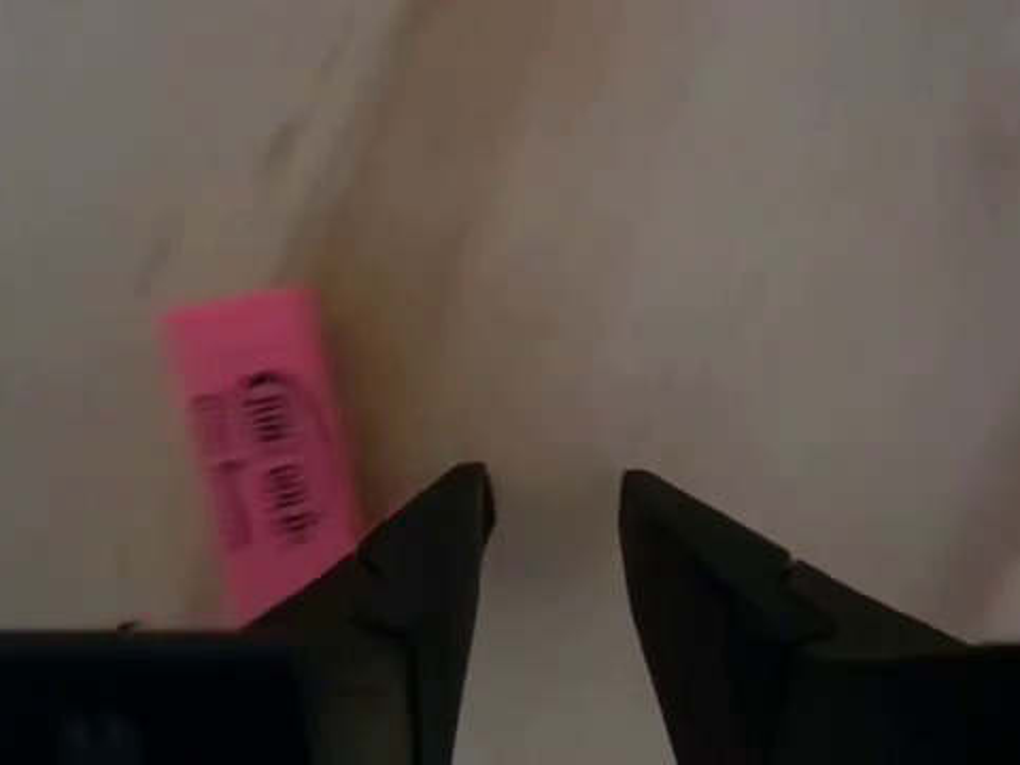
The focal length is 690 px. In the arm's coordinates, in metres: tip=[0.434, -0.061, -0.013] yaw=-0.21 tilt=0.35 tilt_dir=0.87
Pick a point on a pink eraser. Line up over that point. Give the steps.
Pink eraser: at (253, 451)
Where the gripper would land: (558, 508)
Offset right in the image ≈ -0.044 m
Offset up in the image ≈ 0.012 m
Image right, in the arm's axes = (cos(yaw), sin(yaw)) = (cos(-0.21), sin(-0.21)) = (0.978, -0.208)
Image up, in the arm's axes = (-sin(yaw), cos(yaw)) = (0.208, 0.978)
Move = offset right · image right + offset up · image up = -0.044 · (0.978, -0.208) + 0.012 · (0.208, 0.978) = (-0.041, 0.021) m
Goal = tip + move = (0.434, -0.061) + (-0.041, 0.021) = (0.393, -0.040) m
Distance to move = √((-0.041)² + 0.021²) = 0.046 m
Lined up before the move (within 0.02 m)? 0.046 ≥ 0.02, so no
